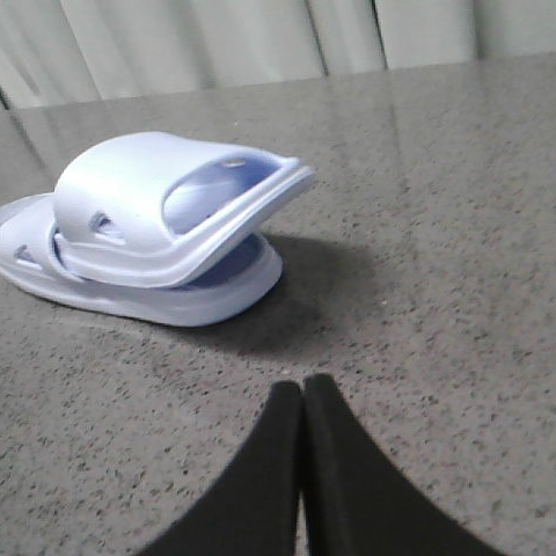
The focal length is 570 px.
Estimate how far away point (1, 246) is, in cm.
40.3
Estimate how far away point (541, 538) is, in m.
0.18
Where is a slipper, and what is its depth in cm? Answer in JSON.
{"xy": [89, 246], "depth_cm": 29.3}
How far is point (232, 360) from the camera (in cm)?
28.6
